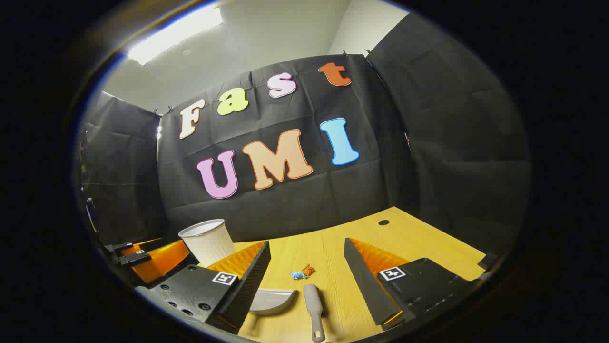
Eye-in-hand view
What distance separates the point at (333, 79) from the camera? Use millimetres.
911mm
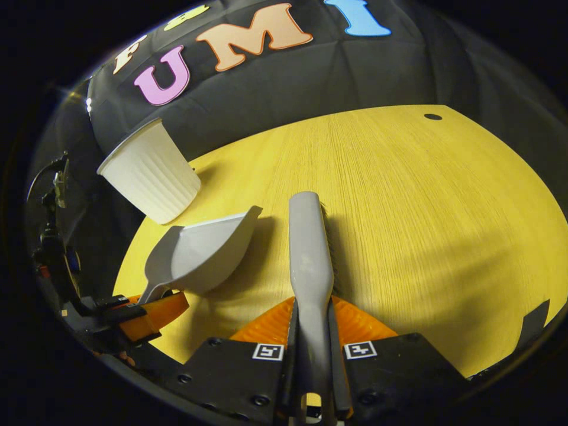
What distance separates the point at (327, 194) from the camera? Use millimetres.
302mm
